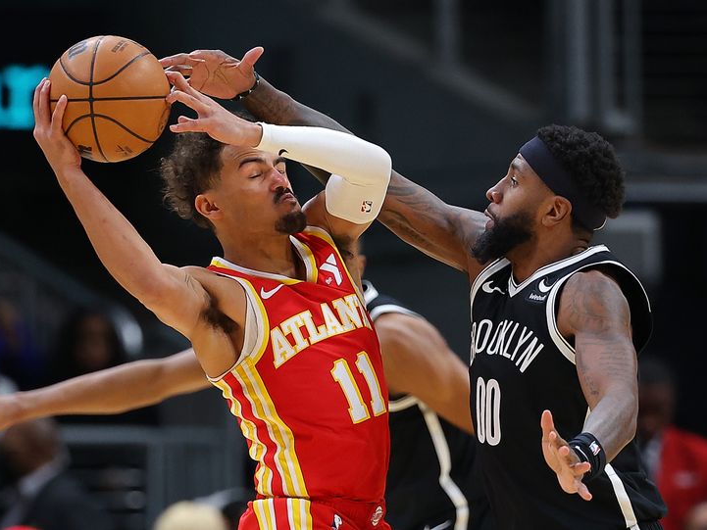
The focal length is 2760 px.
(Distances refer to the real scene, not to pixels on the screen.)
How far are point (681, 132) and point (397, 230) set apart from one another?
16.2 m

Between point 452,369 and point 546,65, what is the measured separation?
14824mm

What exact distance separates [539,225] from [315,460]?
3.82 ft

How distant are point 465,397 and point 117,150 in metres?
2.56

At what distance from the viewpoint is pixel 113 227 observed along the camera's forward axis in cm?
882

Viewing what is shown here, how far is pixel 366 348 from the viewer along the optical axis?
9.84m

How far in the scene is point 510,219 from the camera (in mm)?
9770

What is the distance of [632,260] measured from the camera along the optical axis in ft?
71.3

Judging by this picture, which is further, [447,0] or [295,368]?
[447,0]

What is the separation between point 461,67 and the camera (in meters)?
26.3

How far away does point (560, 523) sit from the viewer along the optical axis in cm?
929

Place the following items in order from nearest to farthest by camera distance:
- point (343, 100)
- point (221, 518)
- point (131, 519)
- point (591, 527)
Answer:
point (591, 527) < point (221, 518) < point (131, 519) < point (343, 100)

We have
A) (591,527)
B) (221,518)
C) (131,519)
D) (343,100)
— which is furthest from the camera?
(343,100)

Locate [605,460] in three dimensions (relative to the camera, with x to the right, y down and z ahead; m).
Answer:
(0.74, 0.57, 8.09)

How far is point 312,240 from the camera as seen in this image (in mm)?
10206

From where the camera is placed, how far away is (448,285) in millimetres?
23580

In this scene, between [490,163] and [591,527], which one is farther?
[490,163]

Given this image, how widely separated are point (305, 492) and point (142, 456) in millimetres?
11652

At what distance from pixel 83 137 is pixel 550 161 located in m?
1.70

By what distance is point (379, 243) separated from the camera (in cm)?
2442

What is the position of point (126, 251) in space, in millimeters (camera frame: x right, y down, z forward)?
(-724, -44, 8828)

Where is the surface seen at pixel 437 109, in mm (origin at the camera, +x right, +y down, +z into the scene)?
(764, -1413, 25018)

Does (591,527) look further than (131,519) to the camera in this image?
No
